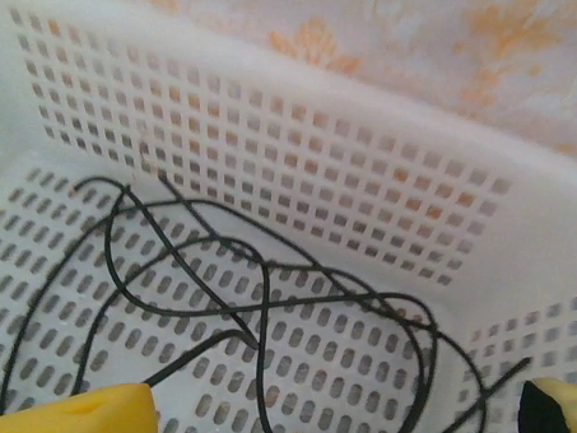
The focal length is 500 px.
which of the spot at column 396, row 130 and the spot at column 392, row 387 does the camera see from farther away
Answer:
spot at column 392, row 387
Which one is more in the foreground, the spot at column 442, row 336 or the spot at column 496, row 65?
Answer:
spot at column 496, row 65
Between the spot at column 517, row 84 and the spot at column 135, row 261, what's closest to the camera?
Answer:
spot at column 517, row 84
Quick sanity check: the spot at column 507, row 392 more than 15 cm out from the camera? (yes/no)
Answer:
yes
